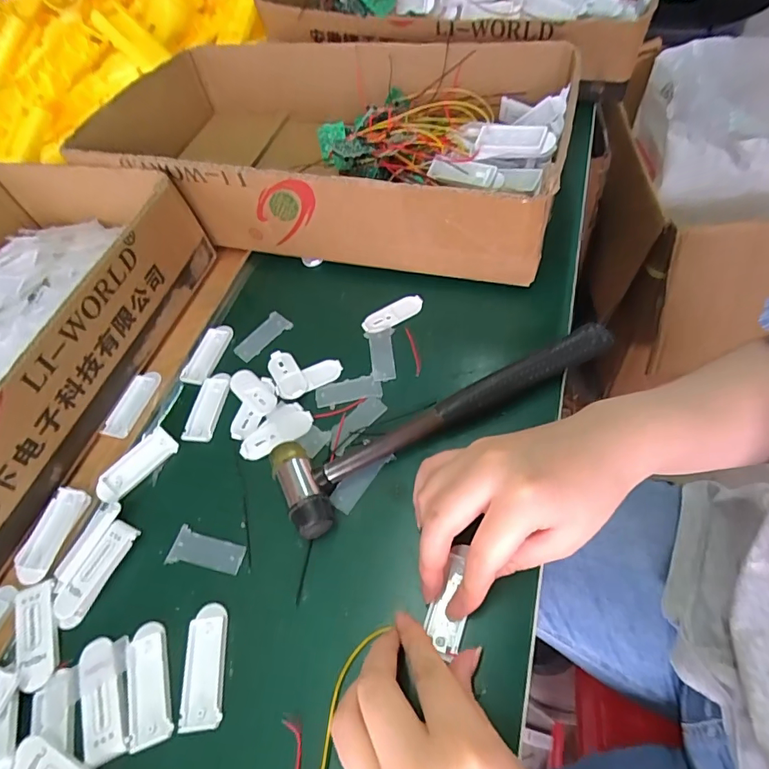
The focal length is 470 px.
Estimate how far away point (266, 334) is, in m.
0.376
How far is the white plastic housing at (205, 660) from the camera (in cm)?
25.3
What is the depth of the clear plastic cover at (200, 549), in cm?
29.0
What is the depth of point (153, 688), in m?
0.250
